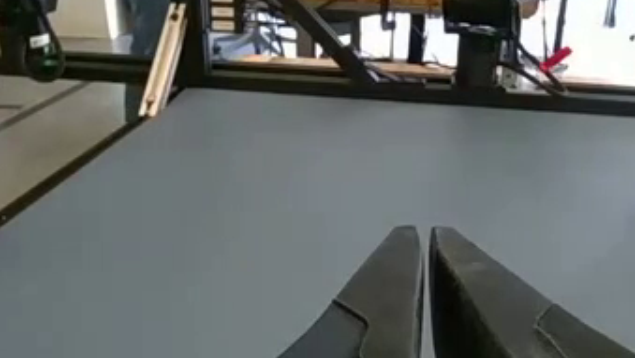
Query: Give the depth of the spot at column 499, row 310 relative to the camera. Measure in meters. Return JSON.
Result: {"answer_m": 0.073}
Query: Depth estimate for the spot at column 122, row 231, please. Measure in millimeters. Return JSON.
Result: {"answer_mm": 481}
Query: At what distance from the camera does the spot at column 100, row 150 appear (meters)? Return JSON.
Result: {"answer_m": 0.639}
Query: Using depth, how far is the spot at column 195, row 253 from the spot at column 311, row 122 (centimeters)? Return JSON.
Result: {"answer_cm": 30.4}
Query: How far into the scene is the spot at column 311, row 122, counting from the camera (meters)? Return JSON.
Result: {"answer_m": 0.712}
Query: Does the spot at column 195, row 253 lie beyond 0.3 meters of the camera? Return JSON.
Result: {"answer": true}
